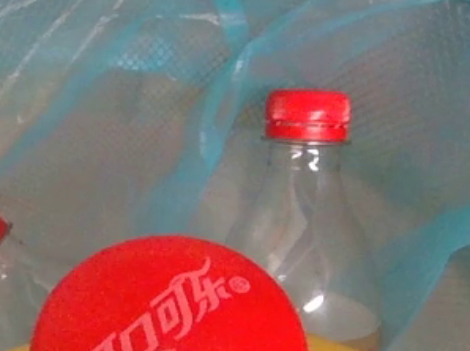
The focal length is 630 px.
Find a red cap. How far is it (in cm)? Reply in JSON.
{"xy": [305, 115], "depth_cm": 21.8}
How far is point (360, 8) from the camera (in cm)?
20.4
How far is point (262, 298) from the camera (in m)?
0.069
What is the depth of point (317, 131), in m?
0.218
